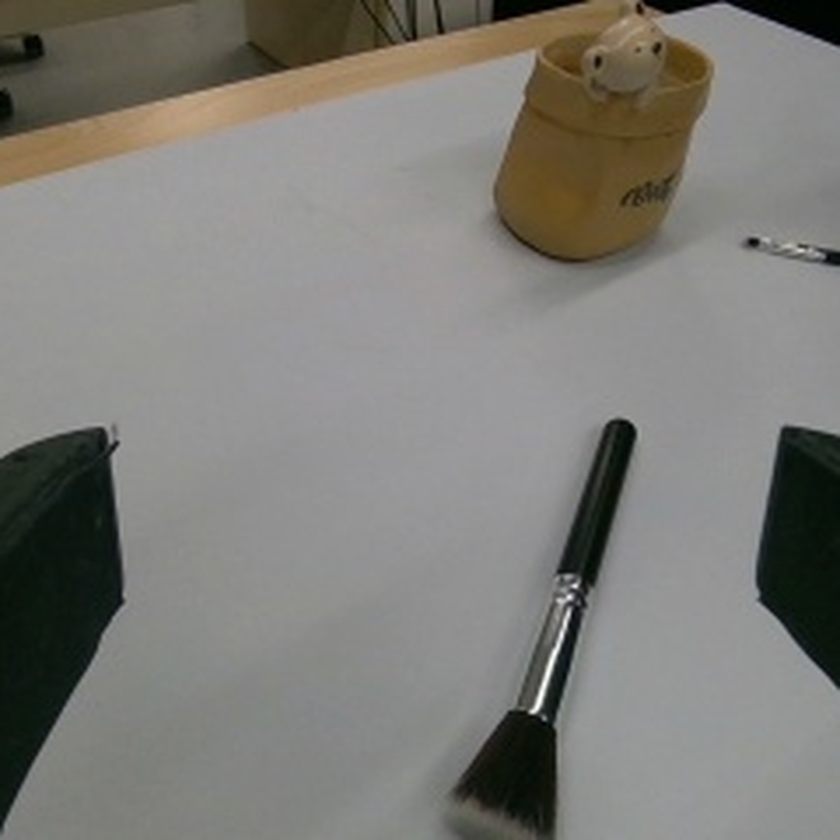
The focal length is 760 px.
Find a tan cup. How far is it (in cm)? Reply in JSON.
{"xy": [593, 155], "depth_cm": 31.1}
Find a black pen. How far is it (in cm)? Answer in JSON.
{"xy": [789, 250], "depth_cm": 35.9}
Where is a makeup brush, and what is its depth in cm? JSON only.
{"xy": [502, 799], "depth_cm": 17.1}
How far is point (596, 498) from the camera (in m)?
0.240
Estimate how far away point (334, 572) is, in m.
0.229
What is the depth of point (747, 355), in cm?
30.6
